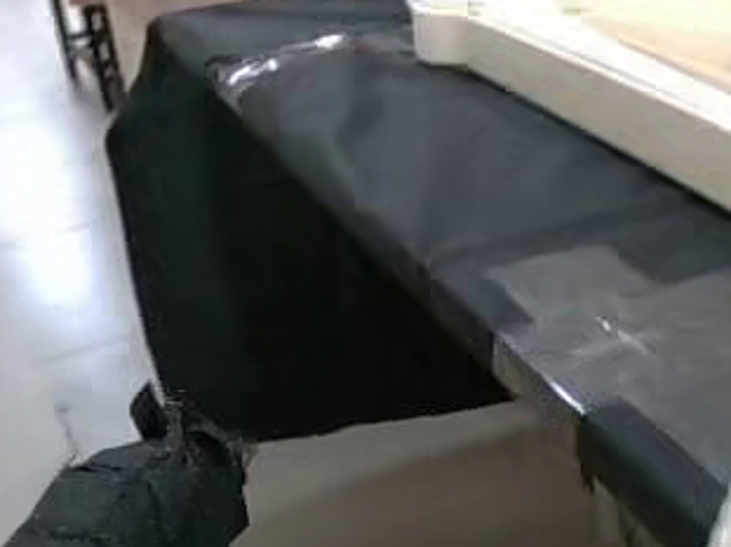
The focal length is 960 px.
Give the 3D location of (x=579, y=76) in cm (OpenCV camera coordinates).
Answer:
(11.3, -10.4, 50.7)

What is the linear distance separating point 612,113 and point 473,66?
16.0 cm

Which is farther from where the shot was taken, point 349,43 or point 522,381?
point 349,43

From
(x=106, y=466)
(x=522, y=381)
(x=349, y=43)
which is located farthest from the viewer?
(x=349, y=43)

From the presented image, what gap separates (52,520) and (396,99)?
20.28 inches

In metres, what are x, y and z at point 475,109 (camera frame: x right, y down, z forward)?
(0.064, -0.094, 0.559)

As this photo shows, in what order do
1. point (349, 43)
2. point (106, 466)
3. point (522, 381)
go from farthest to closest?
point (349, 43) > point (522, 381) > point (106, 466)

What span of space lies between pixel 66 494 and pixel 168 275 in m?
0.86

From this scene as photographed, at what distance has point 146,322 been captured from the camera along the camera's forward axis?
985 mm

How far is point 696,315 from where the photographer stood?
0.33 m

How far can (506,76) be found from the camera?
0.58 m

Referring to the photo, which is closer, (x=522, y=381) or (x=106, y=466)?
(x=106, y=466)

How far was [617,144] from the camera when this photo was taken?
481 millimetres

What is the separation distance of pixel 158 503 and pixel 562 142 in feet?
1.45

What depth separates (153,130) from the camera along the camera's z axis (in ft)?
2.82

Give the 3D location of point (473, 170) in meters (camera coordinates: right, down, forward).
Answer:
(0.053, -0.050, 0.472)

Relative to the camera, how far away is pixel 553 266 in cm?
37.6

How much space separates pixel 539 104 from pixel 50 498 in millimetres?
500

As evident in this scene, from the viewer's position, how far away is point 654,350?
12.41 inches

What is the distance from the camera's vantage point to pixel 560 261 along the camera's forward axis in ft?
1.25

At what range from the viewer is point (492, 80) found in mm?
603

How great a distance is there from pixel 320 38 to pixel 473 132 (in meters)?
0.22
